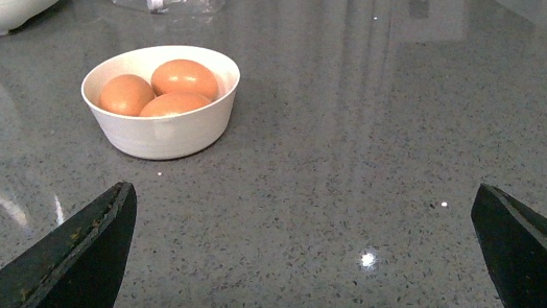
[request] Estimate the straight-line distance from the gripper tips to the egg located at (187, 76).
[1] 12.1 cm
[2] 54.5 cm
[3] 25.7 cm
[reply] 3
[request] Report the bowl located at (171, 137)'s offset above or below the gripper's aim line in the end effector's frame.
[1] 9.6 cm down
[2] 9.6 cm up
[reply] 1
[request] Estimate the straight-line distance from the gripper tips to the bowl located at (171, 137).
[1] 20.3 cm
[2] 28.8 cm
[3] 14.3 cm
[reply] 1
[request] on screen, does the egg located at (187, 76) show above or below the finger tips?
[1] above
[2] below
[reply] 1
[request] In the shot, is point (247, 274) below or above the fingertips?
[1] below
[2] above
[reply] 1
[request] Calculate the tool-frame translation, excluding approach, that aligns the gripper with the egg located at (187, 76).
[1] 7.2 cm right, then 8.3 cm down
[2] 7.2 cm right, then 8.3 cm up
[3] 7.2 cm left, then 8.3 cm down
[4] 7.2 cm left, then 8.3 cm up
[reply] 3
